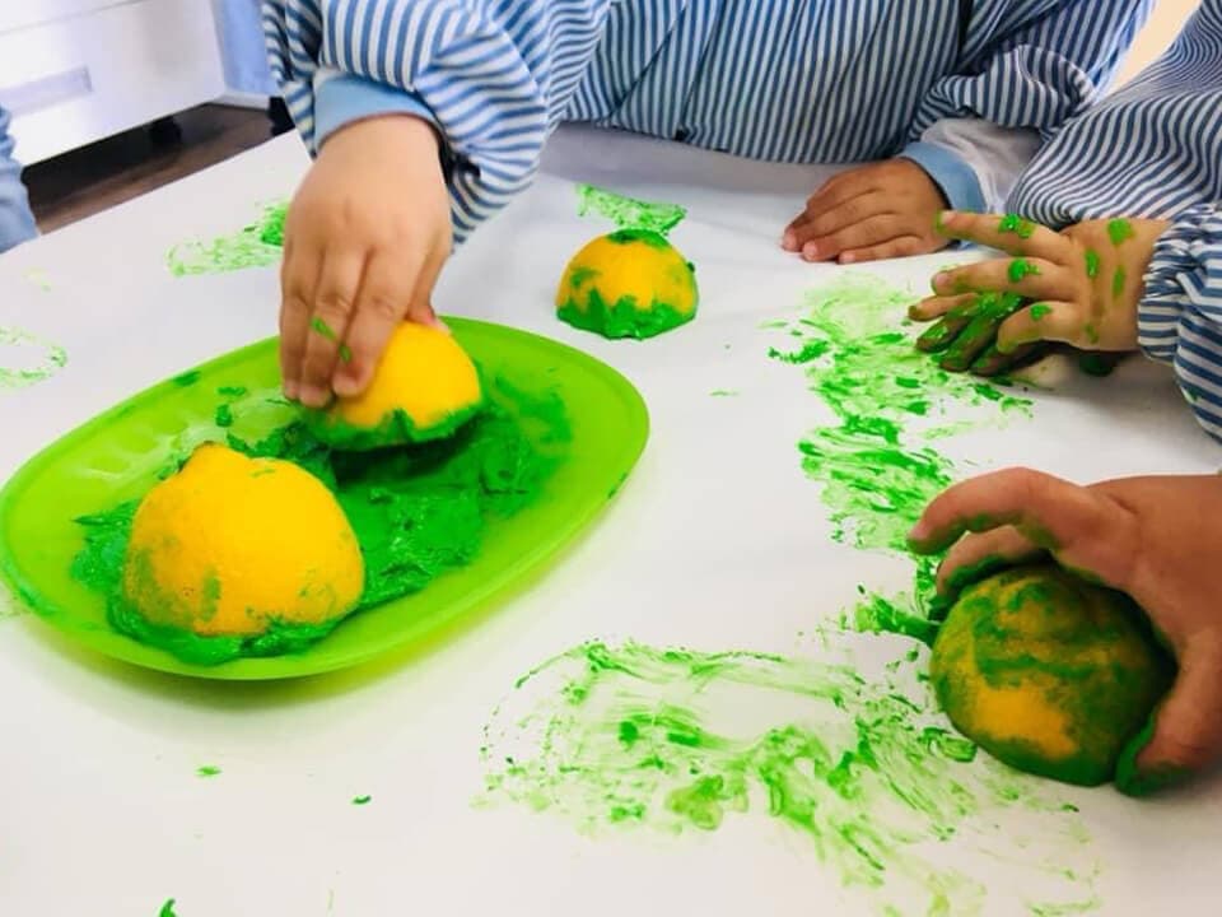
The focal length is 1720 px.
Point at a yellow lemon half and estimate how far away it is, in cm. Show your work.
Location: (239, 549)
Opposite edges: (127, 547), (359, 552)
Size in the image = √((359 − 127)² + (552 − 547)²) = 232 px
Real size ≈ 6.8 cm
Depth = focal length × real size / size in the image = 1720 × 6.8 / 232 = 50.4 cm
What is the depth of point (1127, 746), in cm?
47.1
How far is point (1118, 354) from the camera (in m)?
0.649
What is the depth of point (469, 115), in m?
0.648
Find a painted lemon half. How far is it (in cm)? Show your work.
Location: (1048, 671)
Opposite edges: (941, 628), (1150, 712)
Size in the image = √((1150 − 941)² + (712 − 628)²) = 225 px
Real size ≈ 6.3 cm
Depth = focal length × real size / size in the image = 1720 × 6.3 / 225 = 48.2 cm
